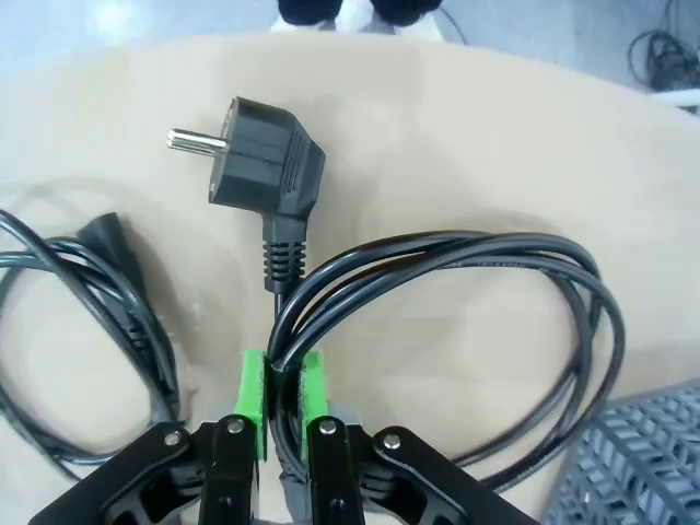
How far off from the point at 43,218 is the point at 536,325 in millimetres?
244

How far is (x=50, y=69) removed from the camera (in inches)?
5.19

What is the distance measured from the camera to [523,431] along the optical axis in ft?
0.621

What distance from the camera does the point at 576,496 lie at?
0.585ft

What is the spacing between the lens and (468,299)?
0.170m

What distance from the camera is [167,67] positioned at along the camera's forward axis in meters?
0.139

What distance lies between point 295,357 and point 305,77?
0.106 meters

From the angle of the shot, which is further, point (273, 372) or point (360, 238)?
point (360, 238)

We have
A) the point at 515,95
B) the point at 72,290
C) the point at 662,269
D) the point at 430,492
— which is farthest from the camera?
the point at 662,269

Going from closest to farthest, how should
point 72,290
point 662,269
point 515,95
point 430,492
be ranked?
1. point 430,492
2. point 72,290
3. point 515,95
4. point 662,269

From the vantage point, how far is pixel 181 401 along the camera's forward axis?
0.177 metres

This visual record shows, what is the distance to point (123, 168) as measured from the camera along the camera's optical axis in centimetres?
14.8

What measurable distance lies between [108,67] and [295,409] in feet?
0.542

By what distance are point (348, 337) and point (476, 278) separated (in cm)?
6.1

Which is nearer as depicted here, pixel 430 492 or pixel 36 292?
pixel 430 492

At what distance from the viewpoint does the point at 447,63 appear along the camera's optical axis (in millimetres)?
143

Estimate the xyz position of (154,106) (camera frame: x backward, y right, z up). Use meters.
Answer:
(-0.143, -0.082, 0.069)

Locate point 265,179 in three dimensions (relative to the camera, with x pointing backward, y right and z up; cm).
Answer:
(-12.3, -2.7, 3.0)

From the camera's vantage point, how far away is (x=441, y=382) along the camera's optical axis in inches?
7.11

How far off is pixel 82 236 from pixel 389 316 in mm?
133

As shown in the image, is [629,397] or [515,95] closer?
[515,95]

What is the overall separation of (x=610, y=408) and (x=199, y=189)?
0.239 metres

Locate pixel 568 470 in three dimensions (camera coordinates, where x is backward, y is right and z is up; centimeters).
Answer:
(-19.4, 13.1, -11.9)
